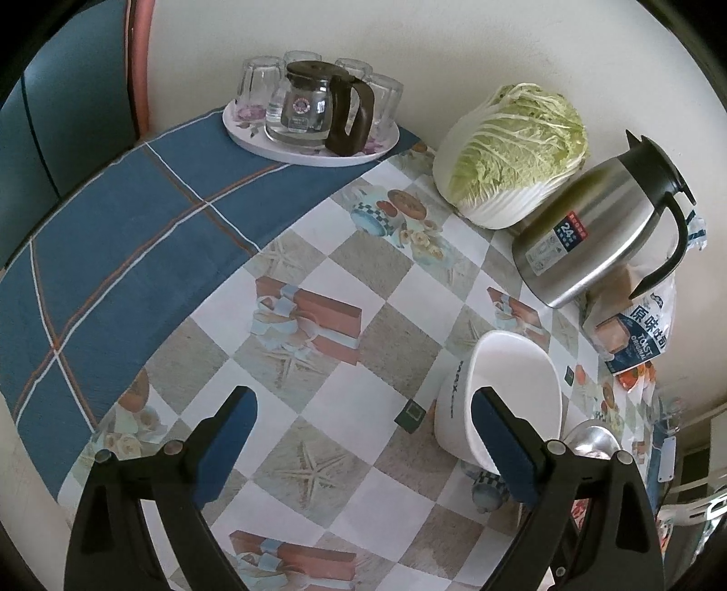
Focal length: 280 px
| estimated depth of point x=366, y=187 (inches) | 12.2 |
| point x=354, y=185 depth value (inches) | 12.0 |
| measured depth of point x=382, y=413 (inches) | 8.1 |
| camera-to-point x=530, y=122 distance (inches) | 7.7 |
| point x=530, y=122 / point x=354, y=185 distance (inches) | 8.5 |
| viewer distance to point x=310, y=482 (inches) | 6.7 |
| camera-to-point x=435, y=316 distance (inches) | 10.3 |
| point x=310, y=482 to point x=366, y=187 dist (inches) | 12.1 |
